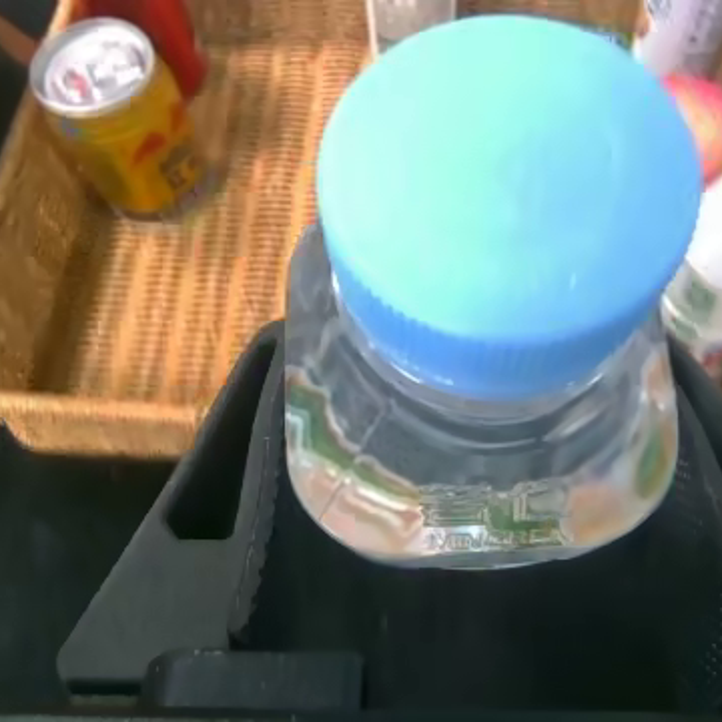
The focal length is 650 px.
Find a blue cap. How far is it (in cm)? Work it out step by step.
Position in the image: (510, 161)
Opposite edges: (367, 334), (637, 64)
Size in pixels = sqrt((637 - 367)**2 + (334 - 64)**2) = 382 px
Actual size ~ 4.5 cm
Distance from the camera = focal length * actual size / size in pixels = 650 * 4.5 / 382 = 7.7 cm
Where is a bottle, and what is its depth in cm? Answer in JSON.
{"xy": [484, 412], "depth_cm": 8.6}
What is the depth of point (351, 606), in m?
0.30
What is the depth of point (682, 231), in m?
0.07
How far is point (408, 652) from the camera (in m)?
0.29
